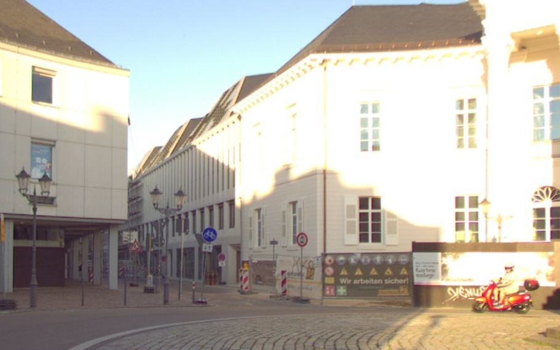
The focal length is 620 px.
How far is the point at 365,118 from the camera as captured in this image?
123 feet

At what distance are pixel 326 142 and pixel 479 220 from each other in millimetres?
9074

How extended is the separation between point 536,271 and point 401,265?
4.81 m

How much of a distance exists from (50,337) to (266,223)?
31.6m

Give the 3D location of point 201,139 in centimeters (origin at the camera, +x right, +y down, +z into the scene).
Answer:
(-724, -327, 5742)

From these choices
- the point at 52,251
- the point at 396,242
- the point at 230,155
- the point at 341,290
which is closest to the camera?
the point at 341,290

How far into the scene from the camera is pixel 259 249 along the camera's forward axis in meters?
43.8

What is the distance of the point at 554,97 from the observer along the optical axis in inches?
1393

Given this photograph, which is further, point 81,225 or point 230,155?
point 230,155

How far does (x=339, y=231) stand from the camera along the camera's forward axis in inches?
1427

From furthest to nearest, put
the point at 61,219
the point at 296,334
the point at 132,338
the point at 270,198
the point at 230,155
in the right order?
the point at 230,155, the point at 270,198, the point at 61,219, the point at 296,334, the point at 132,338

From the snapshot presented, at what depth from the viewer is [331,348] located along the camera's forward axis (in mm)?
9652

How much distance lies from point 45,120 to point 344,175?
665 inches

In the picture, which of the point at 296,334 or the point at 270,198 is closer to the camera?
the point at 296,334

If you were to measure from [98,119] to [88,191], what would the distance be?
149 inches

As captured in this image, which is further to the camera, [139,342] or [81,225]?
[81,225]

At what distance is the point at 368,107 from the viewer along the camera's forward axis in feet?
123

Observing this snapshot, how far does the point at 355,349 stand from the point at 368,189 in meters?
27.6

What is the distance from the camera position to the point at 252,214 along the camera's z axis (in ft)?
146

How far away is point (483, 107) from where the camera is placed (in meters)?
37.0

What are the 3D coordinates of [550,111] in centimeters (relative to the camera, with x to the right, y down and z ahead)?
(1326, -292, 3534)

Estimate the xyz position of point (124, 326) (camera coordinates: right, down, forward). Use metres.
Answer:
(-3.48, 3.32, 13.48)

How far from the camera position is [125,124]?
107 ft
